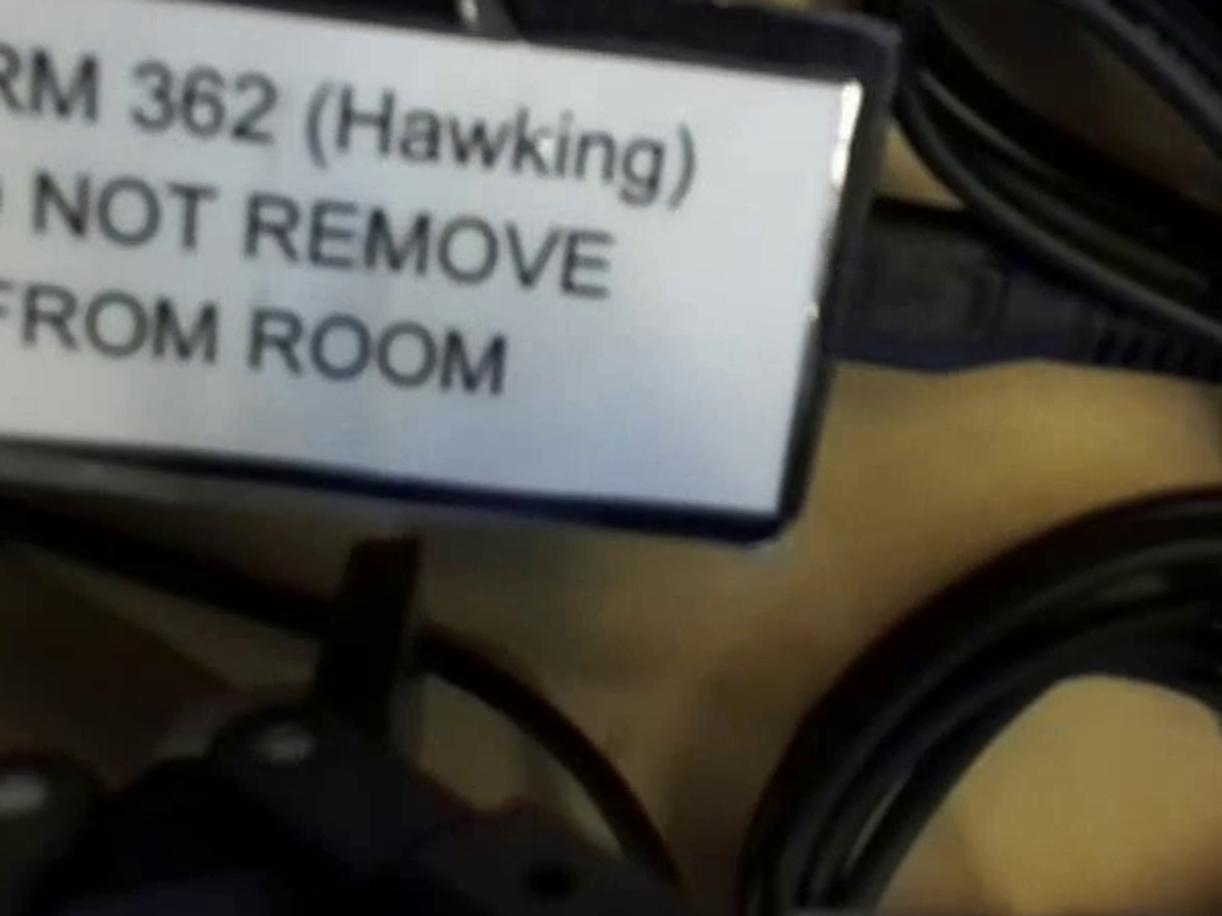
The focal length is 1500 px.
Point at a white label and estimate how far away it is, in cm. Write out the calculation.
Pixel: (3, 198)
Edges: (150, 446), (215, 4)
Apparent span = √((215 - 150)² + (446 - 4)²) = 447 px
Real span ≈ 3.8 cm
Distance from the camera = focal length × real span / apparent span = 1500 × 3.8 / 447 = 12.8 cm
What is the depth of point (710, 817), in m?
0.182
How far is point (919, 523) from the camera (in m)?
0.172
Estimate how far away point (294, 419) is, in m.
0.130
